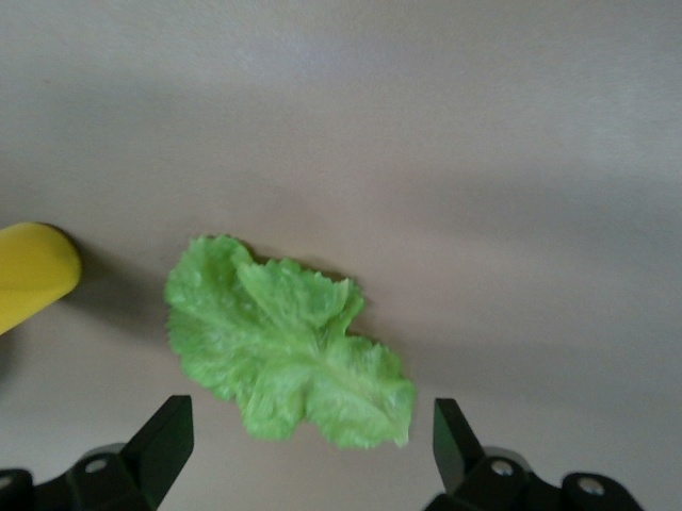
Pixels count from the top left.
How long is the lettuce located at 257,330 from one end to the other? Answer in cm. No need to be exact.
15 cm.

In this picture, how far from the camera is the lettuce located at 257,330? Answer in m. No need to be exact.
0.23 m.

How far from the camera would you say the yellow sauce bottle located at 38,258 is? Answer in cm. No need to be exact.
22 cm.

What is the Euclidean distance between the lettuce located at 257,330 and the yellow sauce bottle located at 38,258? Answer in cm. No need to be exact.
12 cm.

